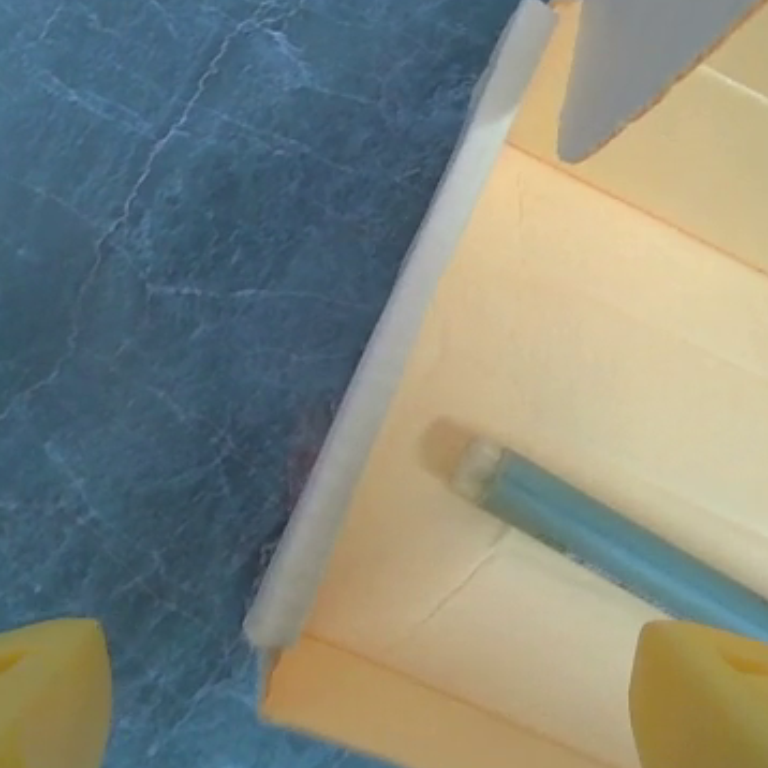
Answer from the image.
From the wrist camera, does the box at x=762, y=322 show up left or right of the gripper?
=> Right
Given the gripper's current pointing direction, how far ahead of the fingertips is the box at x=762, y=322?
=> 8.4 centimeters
